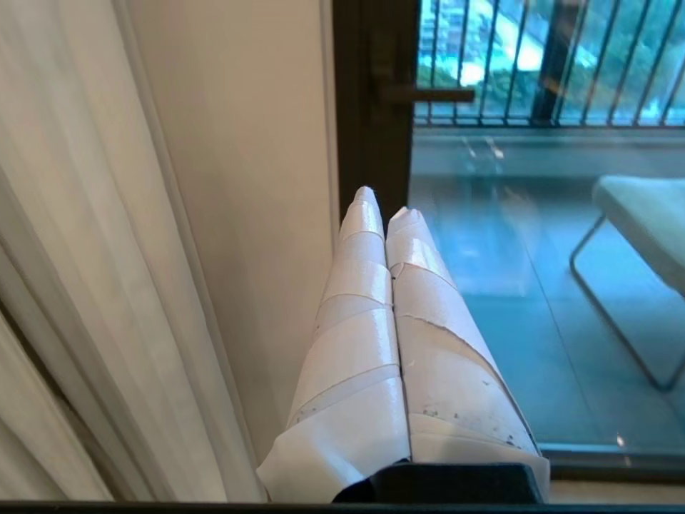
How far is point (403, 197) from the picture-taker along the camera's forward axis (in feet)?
2.38

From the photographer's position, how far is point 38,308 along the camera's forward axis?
546mm

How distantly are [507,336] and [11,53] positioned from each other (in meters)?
0.95

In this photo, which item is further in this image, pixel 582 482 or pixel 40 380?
pixel 582 482

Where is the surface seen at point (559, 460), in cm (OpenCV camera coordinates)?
(57.5, 54.0, 119.5)

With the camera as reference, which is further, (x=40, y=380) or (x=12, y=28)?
(x=40, y=380)

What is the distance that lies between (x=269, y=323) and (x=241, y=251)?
0.561 feet

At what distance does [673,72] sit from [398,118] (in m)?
0.41

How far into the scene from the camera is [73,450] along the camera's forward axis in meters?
0.66

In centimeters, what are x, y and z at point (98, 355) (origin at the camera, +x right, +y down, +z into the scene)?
(-30.8, 12.5, 57.6)

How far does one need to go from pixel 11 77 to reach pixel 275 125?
0.893 feet

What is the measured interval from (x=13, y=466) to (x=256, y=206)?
0.52 metres

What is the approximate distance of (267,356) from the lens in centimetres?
88.5

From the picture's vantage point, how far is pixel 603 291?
0.91m

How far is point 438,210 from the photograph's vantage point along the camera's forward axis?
32.48 inches

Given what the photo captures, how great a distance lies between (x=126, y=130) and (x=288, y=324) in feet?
1.45

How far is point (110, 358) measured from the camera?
0.57m

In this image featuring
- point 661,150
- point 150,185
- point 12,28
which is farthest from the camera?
point 661,150

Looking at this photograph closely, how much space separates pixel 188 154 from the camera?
60.4cm

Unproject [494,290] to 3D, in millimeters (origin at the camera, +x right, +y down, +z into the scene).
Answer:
(307, 69, 931)

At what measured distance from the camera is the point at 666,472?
1137 millimetres

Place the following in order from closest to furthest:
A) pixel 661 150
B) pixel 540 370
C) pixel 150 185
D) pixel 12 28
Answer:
pixel 12 28 → pixel 150 185 → pixel 661 150 → pixel 540 370
